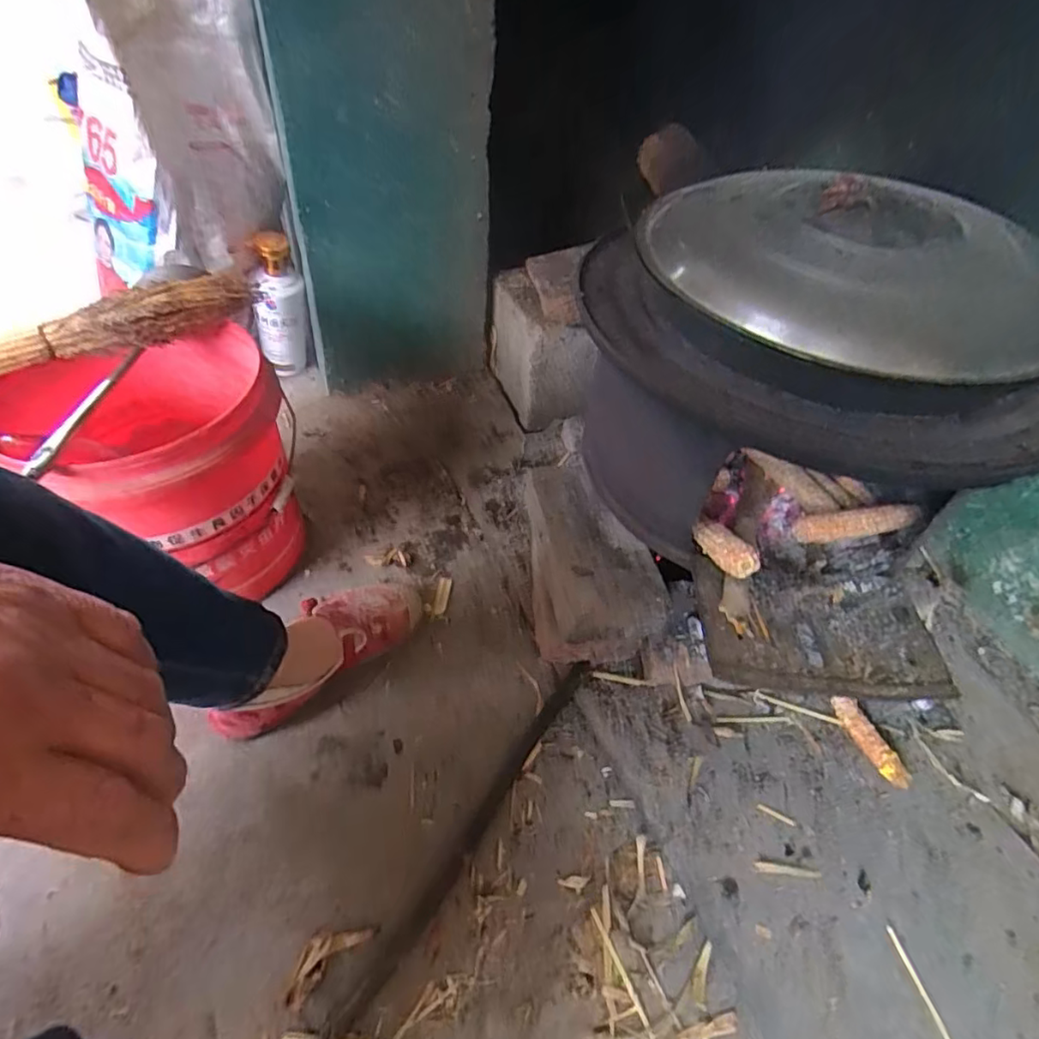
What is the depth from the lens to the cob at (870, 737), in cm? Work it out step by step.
Opposite edges: (835, 696), (907, 789)
Real size parallel to the image plane ≈ 12.5 cm
Size in pixels = √((907 − 835)² + (789 − 696)²) = 118 px
Focal length ≈ 590 px
Distance = focal length × real size ÷ size in pixels = 590 × 12.5 ÷ 118 = 62.5 cm
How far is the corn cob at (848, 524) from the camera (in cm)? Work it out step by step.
Opposite edges: (790, 533), (922, 514)
Real size parallel to the image plane ≈ 13.7 cm
Size in pixels = √((922 − 790)² + (533 − 514)²) = 133 px
Distance = focal length × real size ÷ size in pixels = 590 × 13.7 ÷ 133 = 60.8 cm
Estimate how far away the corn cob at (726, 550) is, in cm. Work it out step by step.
Opposite edges: (694, 527), (756, 573)
Real size parallel to the image plane ≈ 6.9 cm
Size in pixels = √((756 − 694)² + (573 − 527)²) = 77 px
Distance = focal length × real size ÷ size in pixels = 590 × 6.9 ÷ 77 = 52.9 cm
